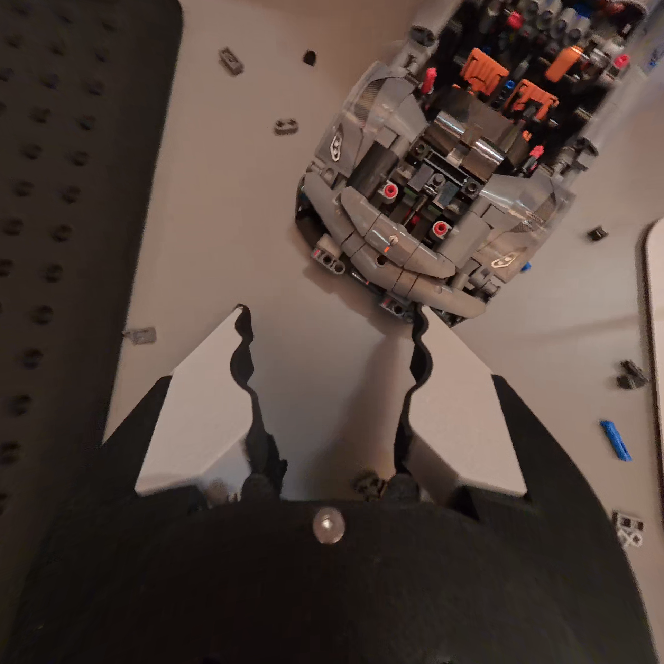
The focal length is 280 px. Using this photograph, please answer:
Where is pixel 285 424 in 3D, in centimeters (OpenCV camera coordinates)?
(-2.6, 5.2, 15.9)

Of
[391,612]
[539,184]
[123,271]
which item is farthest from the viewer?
[123,271]

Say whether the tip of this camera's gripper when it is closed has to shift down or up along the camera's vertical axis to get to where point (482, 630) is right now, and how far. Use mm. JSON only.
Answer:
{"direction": "down", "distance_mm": 56}

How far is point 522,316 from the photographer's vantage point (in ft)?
0.583

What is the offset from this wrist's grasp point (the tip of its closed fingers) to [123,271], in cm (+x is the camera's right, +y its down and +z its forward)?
(-11.7, -1.9, 0.4)

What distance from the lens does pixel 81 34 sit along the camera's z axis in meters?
0.159

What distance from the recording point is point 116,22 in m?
0.163

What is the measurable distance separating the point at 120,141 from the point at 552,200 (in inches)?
9.02

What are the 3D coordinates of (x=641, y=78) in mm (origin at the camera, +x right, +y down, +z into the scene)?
(163, -134, 147)

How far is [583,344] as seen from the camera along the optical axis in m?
0.178

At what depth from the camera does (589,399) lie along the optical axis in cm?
17.3

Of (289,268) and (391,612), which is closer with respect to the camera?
(391,612)

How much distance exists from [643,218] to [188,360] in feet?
0.971

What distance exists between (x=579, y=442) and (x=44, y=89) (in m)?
0.367

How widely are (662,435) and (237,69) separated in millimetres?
353

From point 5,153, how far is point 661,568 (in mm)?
430

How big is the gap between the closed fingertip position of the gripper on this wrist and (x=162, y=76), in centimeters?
18.0

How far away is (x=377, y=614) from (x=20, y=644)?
5.2 centimetres

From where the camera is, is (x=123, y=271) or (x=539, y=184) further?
(x=123, y=271)

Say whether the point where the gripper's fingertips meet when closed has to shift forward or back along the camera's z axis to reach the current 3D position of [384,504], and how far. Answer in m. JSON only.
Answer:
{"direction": "back", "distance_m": 0.100}

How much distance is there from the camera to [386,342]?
16.9cm

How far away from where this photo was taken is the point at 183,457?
64mm

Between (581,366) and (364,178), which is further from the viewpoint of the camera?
(581,366)

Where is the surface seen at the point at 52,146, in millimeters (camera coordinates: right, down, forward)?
(-149, -99, 149)

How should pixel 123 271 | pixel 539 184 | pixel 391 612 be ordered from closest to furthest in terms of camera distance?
pixel 391 612 < pixel 539 184 < pixel 123 271

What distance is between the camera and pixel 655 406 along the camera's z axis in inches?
6.91

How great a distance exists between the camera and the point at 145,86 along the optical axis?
0.165 meters
